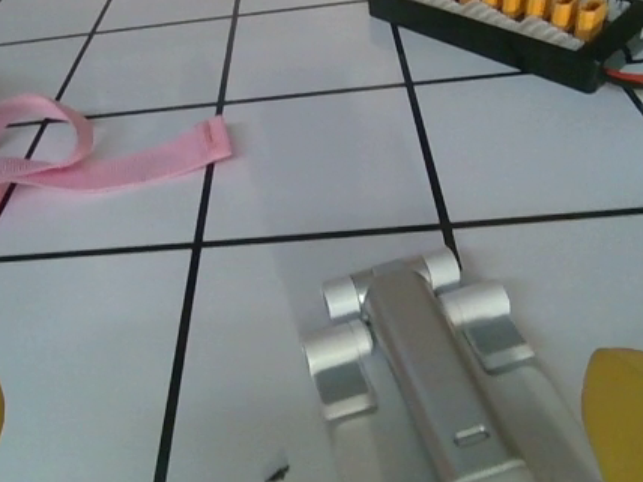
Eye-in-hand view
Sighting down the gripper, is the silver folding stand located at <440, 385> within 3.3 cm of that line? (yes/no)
No.
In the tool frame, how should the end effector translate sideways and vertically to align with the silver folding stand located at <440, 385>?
Right: 4.3 cm; down: 5.1 cm.
